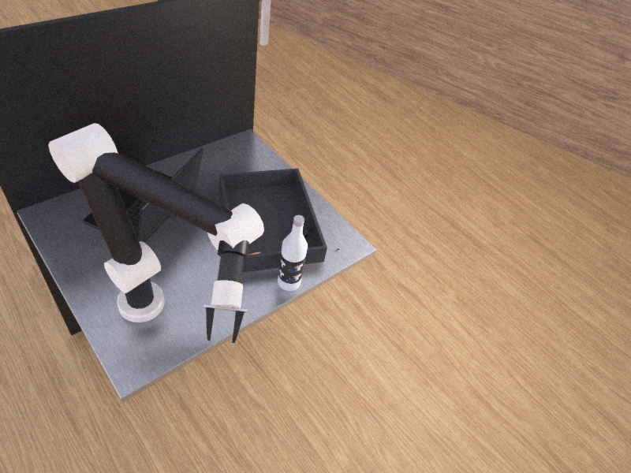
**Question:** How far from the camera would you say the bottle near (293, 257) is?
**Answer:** The range from the camera to the bottle near (293, 257) is 145 cm.

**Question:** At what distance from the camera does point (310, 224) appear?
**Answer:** Along the camera's viewing axis, point (310, 224) is 175 cm out.

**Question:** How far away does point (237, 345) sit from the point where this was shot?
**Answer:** The z-distance from the camera to point (237, 345) is 233 cm.

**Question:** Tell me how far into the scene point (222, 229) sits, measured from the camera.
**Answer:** From the viewpoint of this photo, point (222, 229) is 120 cm away.

